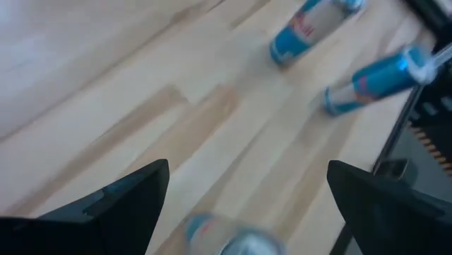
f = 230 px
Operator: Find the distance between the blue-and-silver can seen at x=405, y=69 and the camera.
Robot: 0.255 m or so.
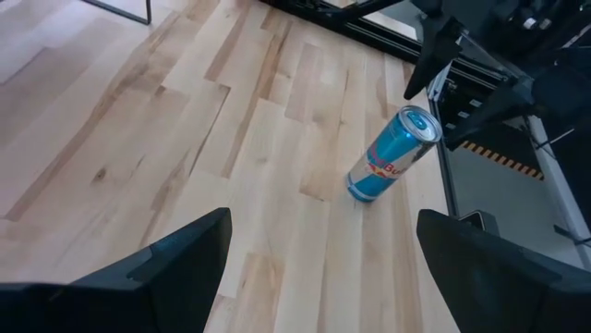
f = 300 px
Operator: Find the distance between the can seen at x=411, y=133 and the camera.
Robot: 0.311 m or so.
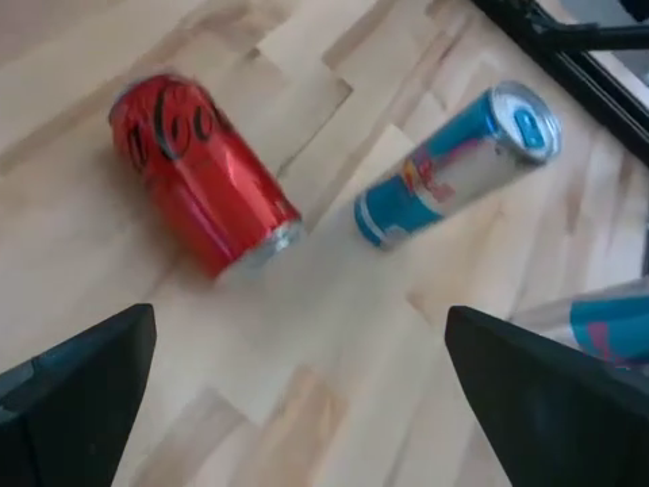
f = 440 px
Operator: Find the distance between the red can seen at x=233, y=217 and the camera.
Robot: 0.233 m or so.
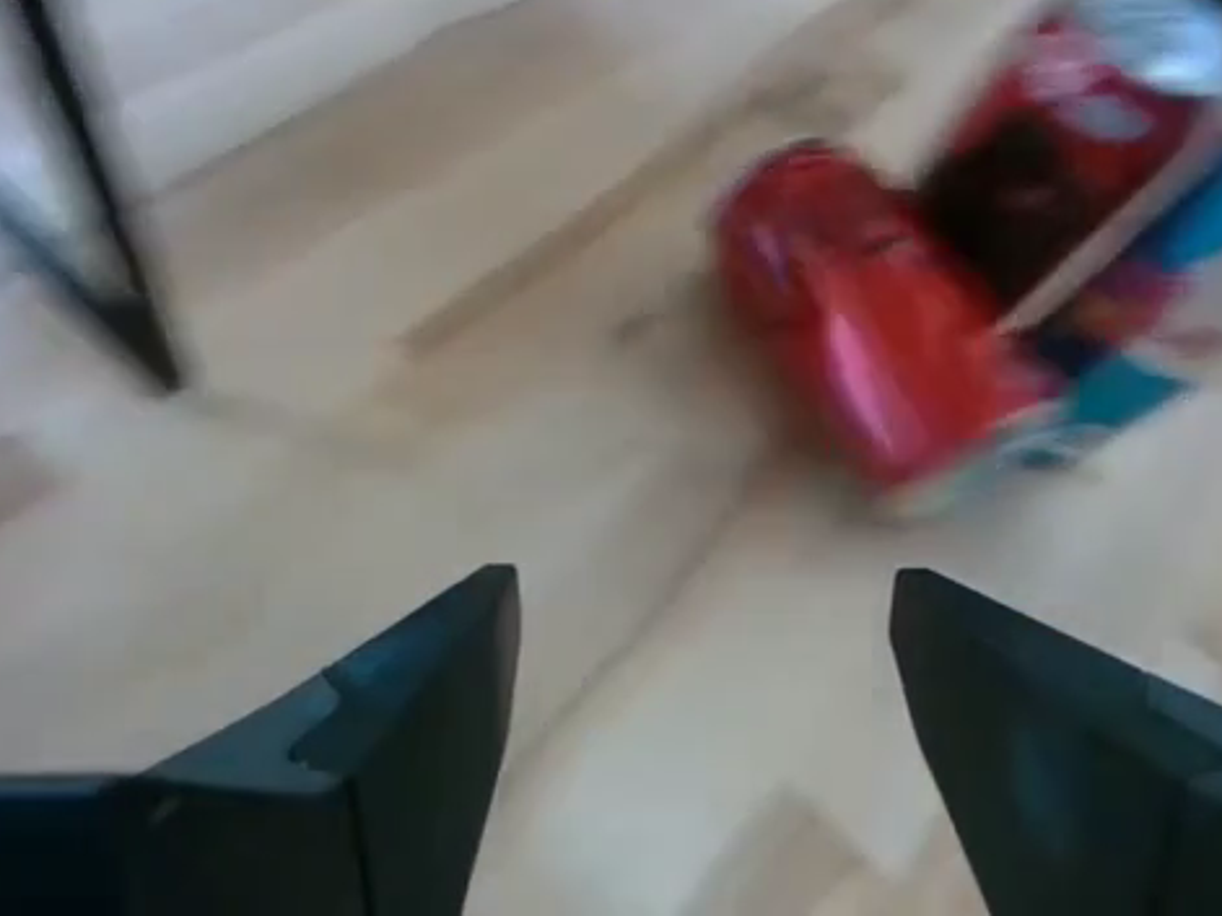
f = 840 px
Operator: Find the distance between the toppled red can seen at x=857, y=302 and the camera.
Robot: 0.259 m or so.
